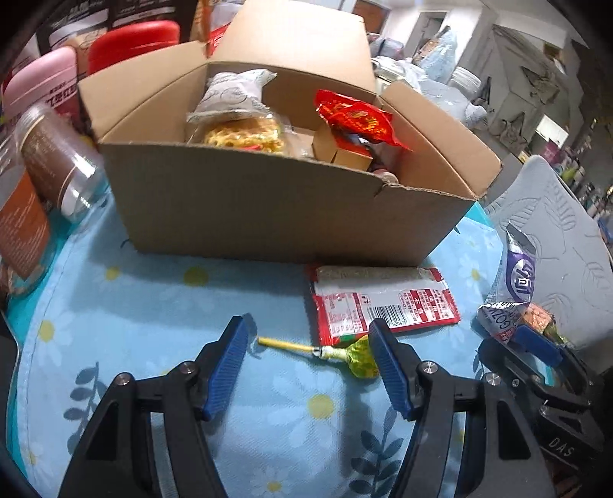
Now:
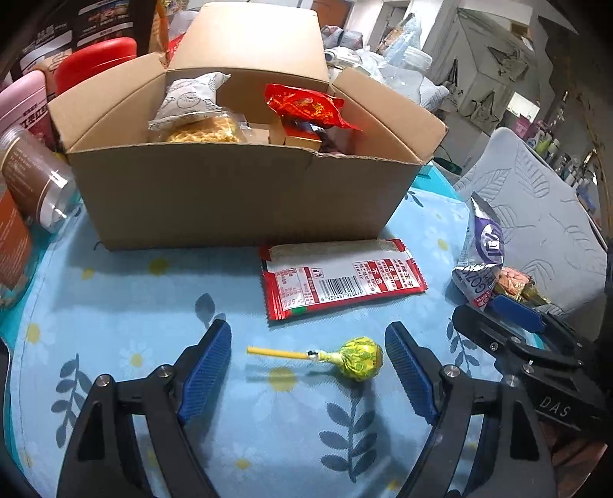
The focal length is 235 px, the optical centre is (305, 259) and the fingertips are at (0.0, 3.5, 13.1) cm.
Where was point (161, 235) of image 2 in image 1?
[197, 241]
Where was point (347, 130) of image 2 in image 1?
[396, 148]
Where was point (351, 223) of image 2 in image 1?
[397, 249]
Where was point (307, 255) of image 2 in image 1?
[355, 280]
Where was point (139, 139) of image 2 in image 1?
[176, 131]
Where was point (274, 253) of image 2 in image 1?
[322, 274]
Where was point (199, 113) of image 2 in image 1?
[244, 111]
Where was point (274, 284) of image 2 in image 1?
[322, 308]
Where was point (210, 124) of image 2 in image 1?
[254, 124]
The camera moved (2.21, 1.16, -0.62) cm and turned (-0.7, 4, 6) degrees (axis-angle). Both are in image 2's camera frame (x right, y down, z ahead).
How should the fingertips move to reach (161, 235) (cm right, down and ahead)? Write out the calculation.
Match in image 1: (197, 241)
Lens distortion: too large to triangulate
Estimated depth ~ 13.6 cm
Right of the camera ~ -9.7 cm
Down from the camera ~ -1.6 cm
Offset = (right, down, depth) - fingertips = (-9.7, -1.6, 13.6) - (0.0, 3.5, 13.1) = (-9.7, -5.1, 0.5) cm
Would closing now pinch that exact spot? no
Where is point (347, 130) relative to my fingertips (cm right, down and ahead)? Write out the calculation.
Match in image 1: (396, 148)
Lens distortion: too large to triangulate
Estimated depth ~ 24.0 cm
Right of the camera ~ 4.9 cm
Down from the camera ~ -14.8 cm
Offset = (right, down, depth) - fingertips = (4.9, -14.8, 24.0) - (0.0, 3.5, 13.1) = (4.9, -18.3, 10.9) cm
Would closing now pinch that exact spot? no
